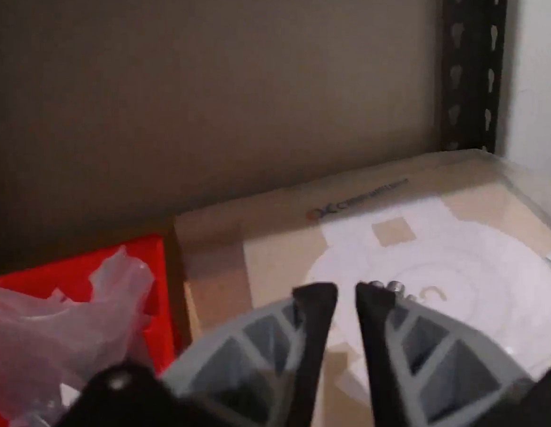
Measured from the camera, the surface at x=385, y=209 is 29.2 centimetres away.
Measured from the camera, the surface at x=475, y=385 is 8.2 centimetres away.
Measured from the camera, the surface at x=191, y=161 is 39.6 centimetres away.
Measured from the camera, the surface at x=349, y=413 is 18.6 centimetres away.
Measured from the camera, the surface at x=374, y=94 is 38.7 centimetres away.
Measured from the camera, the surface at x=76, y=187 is 38.9 centimetres away.
